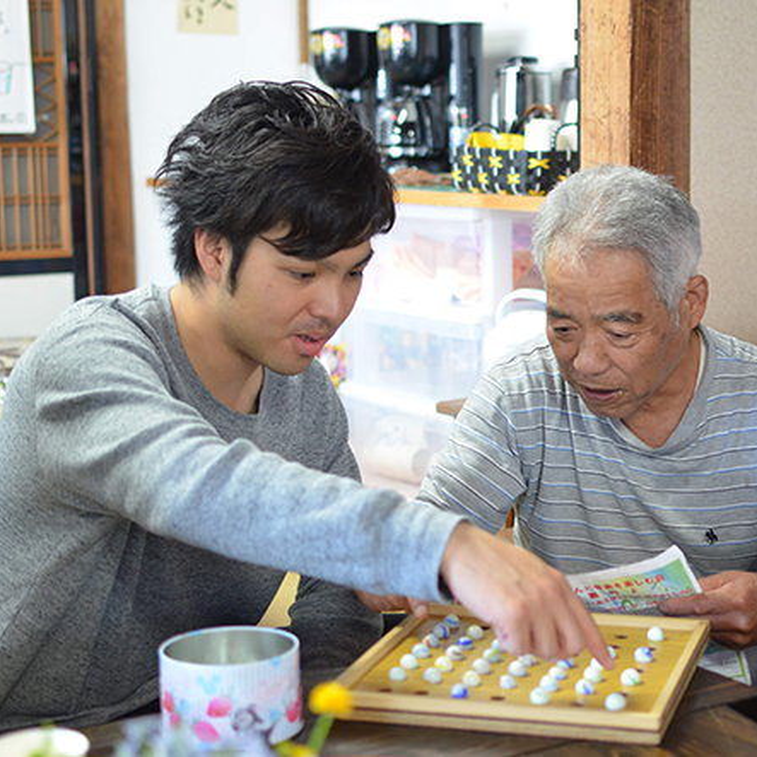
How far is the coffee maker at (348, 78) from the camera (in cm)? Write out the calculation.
Opposite edges: (373, 31), (373, 133)
True size ≈ 35.9 cm
Size in the image = 133 − 31 = 102 px
Focal length ≈ 1100 px
Distance from the camera = focal length × true size / size in the image = 1100 × 35.9 / 102 = 387.2 cm
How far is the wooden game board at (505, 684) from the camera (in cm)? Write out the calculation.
Opposite edges: (356, 661), (687, 684)
True size ≈ 30.5 cm
Size in the image = √((687 − 356)² + (684 − 661)²) = 332 px
Distance from the camera = focal length × true size / size in the image = 1100 × 30.5 / 332 = 101.1 cm
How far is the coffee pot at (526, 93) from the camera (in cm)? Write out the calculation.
Opposite edges: (515, 56), (515, 130)
True size ≈ 22.2 cm
Size in the image = 130 − 56 = 74 px
Distance from the camera = focal length × true size / size in the image = 1100 × 22.2 / 74 = 330.0 cm
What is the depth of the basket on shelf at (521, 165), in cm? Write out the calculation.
Opposite edges: (455, 161), (579, 159)
True size ≈ 31.2 cm
Size in the image = √((579 − 455)² + (161 − 159)²) = 124 px
Distance from the camera = focal length × true size / size in the image = 1100 × 31.2 / 124 = 276.8 cm
